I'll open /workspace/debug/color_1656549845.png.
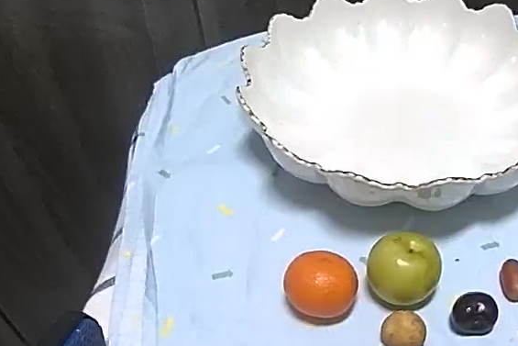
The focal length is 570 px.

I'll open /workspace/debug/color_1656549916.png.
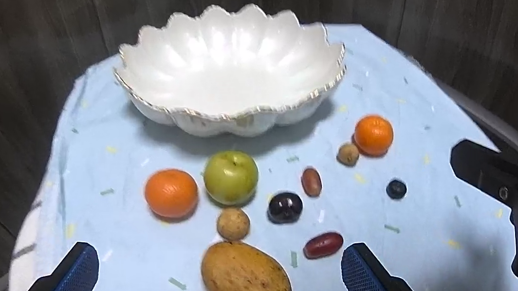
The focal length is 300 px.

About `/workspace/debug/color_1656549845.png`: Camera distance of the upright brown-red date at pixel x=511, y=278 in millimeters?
356 mm.
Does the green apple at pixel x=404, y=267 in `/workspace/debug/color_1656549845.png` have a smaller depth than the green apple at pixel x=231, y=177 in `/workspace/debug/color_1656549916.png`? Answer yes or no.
No.
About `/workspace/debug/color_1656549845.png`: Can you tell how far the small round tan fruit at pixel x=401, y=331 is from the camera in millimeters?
323 mm.
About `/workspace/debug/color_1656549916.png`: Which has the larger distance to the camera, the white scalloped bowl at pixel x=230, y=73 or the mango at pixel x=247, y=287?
The white scalloped bowl.
